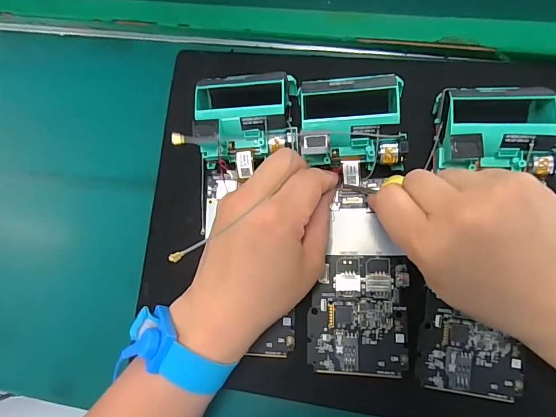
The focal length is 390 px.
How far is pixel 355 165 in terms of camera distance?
0.848ft

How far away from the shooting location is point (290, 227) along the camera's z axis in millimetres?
208

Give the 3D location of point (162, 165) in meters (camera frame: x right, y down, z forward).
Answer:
(-0.089, -0.033, 0.297)

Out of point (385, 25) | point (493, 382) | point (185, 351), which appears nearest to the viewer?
point (185, 351)

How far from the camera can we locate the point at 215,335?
21.7cm

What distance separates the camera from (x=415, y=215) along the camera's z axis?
0.662ft

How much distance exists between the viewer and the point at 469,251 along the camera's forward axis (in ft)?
0.603

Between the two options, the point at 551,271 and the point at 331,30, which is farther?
the point at 331,30

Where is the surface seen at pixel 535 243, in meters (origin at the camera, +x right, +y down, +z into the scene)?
(0.123, 0.017, 0.185)

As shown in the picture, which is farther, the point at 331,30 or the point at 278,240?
the point at 331,30

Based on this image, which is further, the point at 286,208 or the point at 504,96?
the point at 504,96

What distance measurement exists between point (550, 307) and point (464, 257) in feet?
0.162

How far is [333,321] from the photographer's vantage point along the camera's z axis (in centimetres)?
26.1

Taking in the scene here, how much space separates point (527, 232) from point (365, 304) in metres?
0.109

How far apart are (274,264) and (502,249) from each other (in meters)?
0.112

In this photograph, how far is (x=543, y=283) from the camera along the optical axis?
185 millimetres

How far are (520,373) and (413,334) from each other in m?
0.068

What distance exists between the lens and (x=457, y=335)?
25.3 cm

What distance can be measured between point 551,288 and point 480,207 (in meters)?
0.054

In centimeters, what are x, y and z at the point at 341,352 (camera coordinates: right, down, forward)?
(4.2, 9.5, 25.5)

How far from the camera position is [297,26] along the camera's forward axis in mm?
288

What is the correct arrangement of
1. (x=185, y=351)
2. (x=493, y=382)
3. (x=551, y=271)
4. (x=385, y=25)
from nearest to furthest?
(x=551, y=271)
(x=185, y=351)
(x=493, y=382)
(x=385, y=25)

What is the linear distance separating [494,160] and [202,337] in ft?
0.689
